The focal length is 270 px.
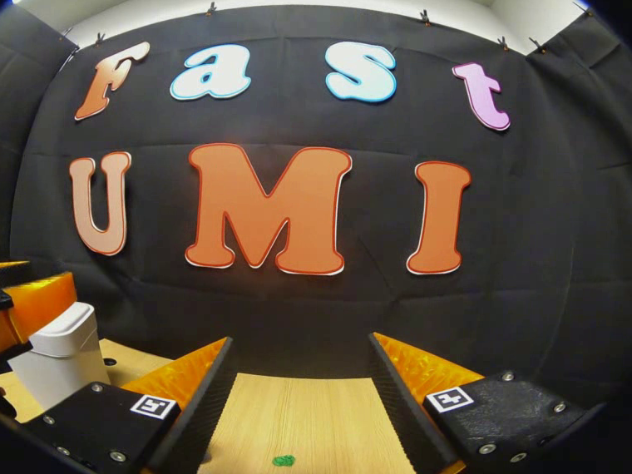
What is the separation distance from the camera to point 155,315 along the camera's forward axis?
23.94 inches

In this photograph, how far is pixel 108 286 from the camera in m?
0.582

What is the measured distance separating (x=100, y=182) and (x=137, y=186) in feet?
0.482

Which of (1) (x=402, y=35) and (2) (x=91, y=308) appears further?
(1) (x=402, y=35)

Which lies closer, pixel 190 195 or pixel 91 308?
pixel 91 308

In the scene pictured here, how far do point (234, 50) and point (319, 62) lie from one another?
25.8 cm

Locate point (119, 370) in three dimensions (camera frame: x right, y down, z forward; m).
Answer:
(-0.547, 0.455, 0.511)

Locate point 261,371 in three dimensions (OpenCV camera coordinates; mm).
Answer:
(-145, 441, 661)

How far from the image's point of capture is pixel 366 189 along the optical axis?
575mm

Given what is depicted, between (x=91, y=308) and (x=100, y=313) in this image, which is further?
(x=100, y=313)

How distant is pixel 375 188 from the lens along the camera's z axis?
1.890 feet

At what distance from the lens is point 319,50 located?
0.548m

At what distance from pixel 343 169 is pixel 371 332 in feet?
1.510

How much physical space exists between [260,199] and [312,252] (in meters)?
0.175

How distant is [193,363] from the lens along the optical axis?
0.357ft

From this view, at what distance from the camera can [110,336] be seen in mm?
630

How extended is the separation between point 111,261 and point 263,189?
0.492m

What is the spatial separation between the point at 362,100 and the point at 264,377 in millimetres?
888

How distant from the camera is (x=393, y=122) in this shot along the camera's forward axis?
1.846 ft

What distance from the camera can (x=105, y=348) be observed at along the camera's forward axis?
23.46 inches

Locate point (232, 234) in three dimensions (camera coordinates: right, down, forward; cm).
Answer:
(-18.8, -0.4, 57.8)
